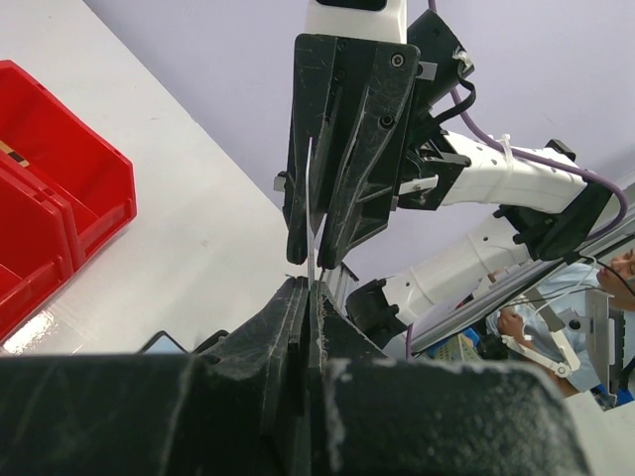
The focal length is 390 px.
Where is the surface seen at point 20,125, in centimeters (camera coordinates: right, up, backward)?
(-30.0, 11.6, -38.2)

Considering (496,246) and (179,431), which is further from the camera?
(496,246)

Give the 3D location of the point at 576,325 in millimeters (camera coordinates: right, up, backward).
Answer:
(557, -183, -839)

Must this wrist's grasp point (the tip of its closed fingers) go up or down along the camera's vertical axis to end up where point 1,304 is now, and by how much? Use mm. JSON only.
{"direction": "down", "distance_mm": 27}

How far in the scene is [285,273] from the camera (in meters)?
0.686

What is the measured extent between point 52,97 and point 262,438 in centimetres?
44.0

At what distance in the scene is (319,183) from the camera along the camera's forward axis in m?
0.192

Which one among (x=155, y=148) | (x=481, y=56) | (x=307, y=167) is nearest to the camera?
(x=307, y=167)

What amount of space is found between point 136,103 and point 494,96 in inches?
24.99

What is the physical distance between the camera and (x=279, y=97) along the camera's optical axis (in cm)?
77.1

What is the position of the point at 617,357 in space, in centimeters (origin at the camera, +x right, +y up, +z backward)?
(52.9, -20.7, -68.7)

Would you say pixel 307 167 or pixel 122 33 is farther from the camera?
pixel 122 33

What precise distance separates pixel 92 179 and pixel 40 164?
0.054 meters

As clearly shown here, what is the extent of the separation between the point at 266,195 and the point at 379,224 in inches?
25.46

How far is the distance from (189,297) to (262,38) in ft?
1.735

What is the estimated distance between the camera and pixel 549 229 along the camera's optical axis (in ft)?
1.516

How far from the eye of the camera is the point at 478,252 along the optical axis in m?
0.508

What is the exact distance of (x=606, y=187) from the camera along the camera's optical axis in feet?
1.363

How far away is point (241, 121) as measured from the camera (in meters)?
0.798

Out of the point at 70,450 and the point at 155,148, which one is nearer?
the point at 70,450

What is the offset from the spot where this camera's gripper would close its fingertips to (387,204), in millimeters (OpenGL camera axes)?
(43, 38, -76)

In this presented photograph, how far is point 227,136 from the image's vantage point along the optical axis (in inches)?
31.93

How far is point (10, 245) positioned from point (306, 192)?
0.281 m

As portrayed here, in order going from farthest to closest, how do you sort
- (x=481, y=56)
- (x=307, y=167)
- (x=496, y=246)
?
(x=481, y=56), (x=496, y=246), (x=307, y=167)

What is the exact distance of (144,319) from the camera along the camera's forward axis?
40.2 cm

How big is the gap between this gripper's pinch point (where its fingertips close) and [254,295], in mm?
441

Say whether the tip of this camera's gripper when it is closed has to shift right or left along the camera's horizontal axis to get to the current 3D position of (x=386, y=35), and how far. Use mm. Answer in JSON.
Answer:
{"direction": "right", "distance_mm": 39}
